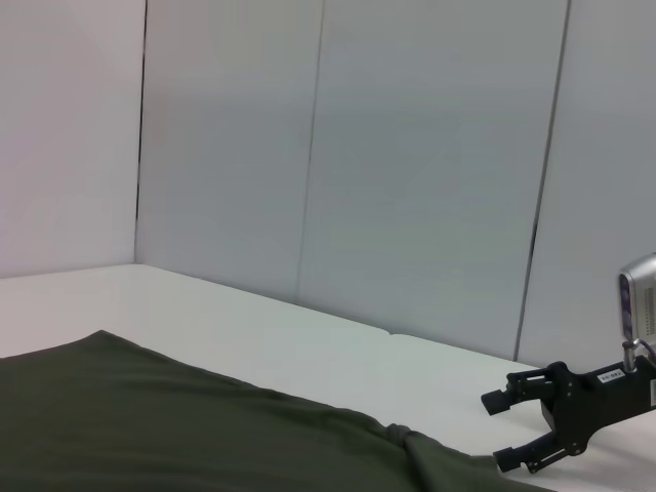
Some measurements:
In the actual world, the point at column 26, row 182 is how far from the point at column 361, row 343, in millimetres? Roughly is fine. Answer: 616 millimetres
More than 300 millimetres between the camera and the point at column 14, row 372? Write 1 for yes and 0 for no. Answer: 1
What's farther from the viewpoint: the point at column 361, row 343 or the point at column 26, row 182? Answer: the point at column 26, row 182
Give me the depth of the point at column 116, row 415. (Unit: millimetres) Roughly is fine. Answer: 599 millimetres
Give the 3D distance separating the point at column 14, row 372 and the point at column 338, row 292. (Unit: millimetres) Roughly is fine. Answer: 517 millimetres
Compute the depth of the point at column 165, row 81 in camera coordinates. (Unit: millimetres) Roughly is fine. Answer: 1178 millimetres
Along the viewing direction, how far away is the point at column 529, row 231, in millimetres? Roughly is fine. Answer: 870 millimetres
